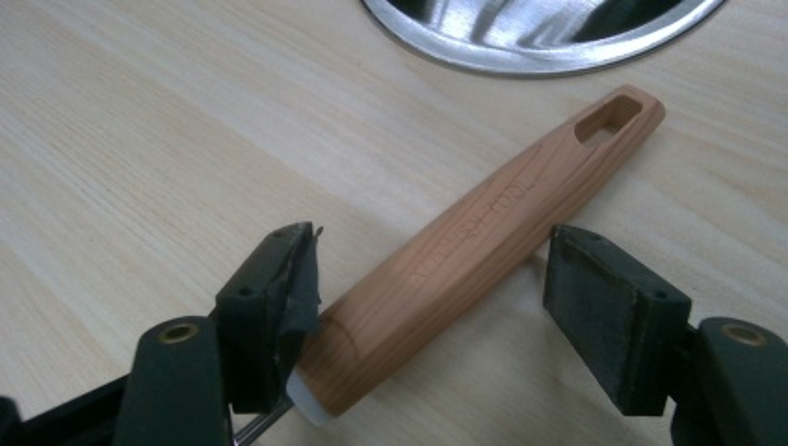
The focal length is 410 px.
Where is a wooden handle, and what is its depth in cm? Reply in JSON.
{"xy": [439, 274], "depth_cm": 9.6}
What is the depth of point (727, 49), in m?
0.123
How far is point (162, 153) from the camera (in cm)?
14.9
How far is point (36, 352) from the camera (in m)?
0.133
